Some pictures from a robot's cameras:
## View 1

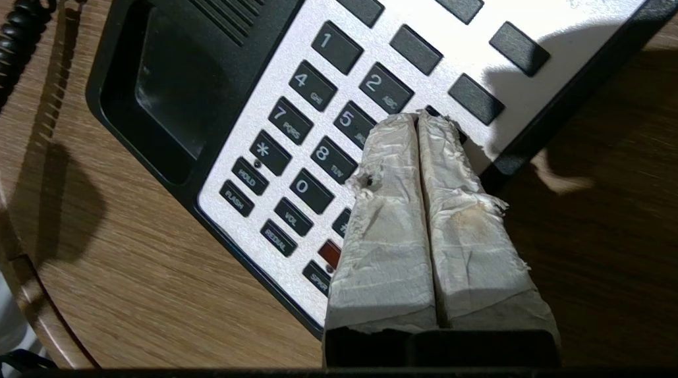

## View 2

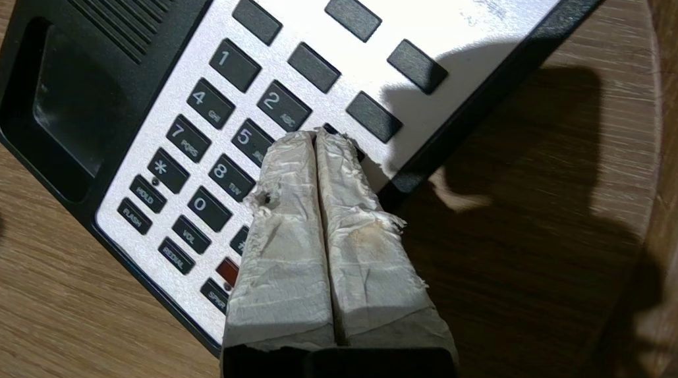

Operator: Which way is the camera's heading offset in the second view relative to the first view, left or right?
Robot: right
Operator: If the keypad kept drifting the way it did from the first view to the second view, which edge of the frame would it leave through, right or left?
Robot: left
